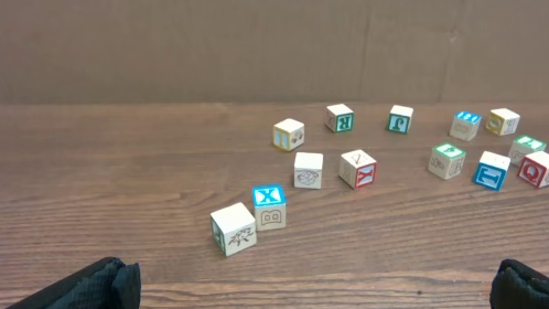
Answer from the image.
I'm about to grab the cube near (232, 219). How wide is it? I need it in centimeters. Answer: 3.9 cm
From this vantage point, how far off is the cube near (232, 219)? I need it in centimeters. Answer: 31.5 cm
